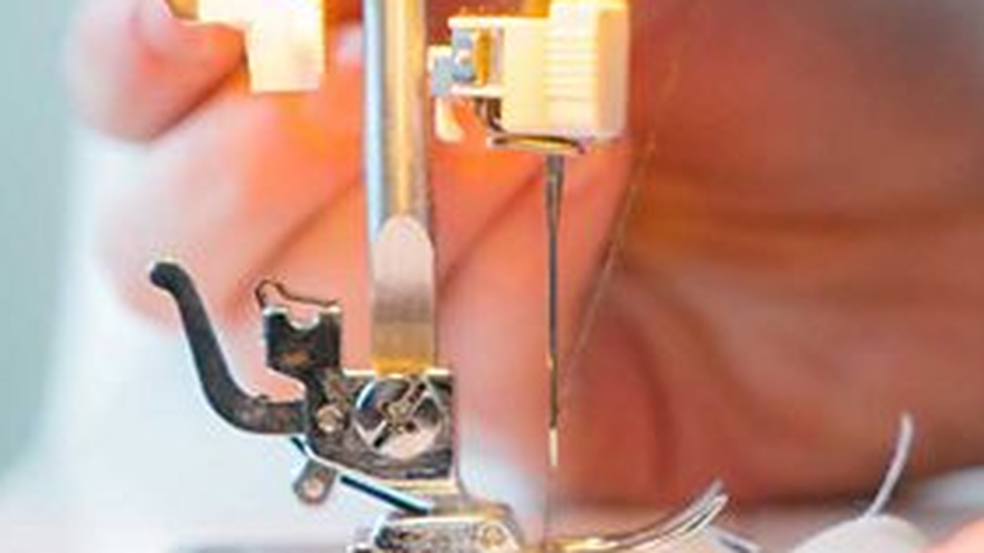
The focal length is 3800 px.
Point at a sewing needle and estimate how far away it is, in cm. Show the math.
Pixel: (551, 299)
Endpoints: (555, 155), (555, 470)
Apparent span = 470 - 155 = 315 px
Real span ≈ 2.8 cm
Distance from the camera = focal length * real span / apparent span = 3800 * 2.8 / 315 = 33.8 cm
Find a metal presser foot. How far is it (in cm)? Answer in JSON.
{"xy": [390, 453], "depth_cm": 32.5}
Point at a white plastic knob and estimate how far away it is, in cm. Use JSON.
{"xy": [572, 75], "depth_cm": 30.7}
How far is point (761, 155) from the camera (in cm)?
40.5
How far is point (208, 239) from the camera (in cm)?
35.4
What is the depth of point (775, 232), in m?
0.409
